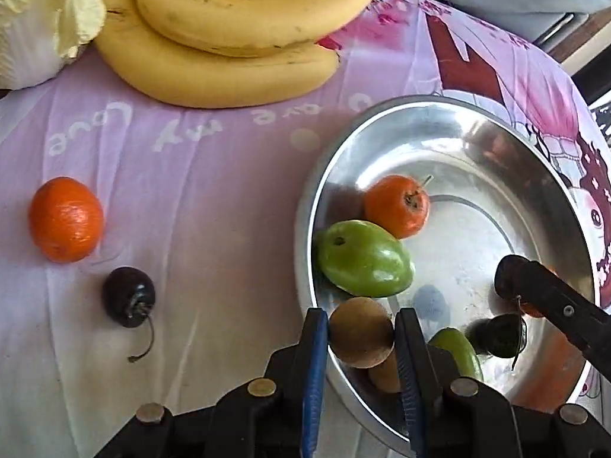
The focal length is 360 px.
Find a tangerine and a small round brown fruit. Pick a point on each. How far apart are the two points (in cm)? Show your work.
Tangerine: at (67, 221), depth ≈ 11.8 cm
Small round brown fruit: at (360, 325), depth ≈ 11.7 cm
Difference across the image ≈ 12.8 cm
Depth difference = 11.8 - 11.7 = 0.1 cm
Distance = √(difference across the image² + depth difference²) = √(12.8² + 0.1²) = 12.8 cm
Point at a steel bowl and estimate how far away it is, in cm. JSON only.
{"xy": [499, 200], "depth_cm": 26.0}
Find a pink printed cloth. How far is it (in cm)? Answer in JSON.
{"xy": [192, 173], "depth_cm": 17.8}
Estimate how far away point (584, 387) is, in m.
0.234
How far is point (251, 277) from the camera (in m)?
0.173
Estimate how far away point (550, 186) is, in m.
0.254
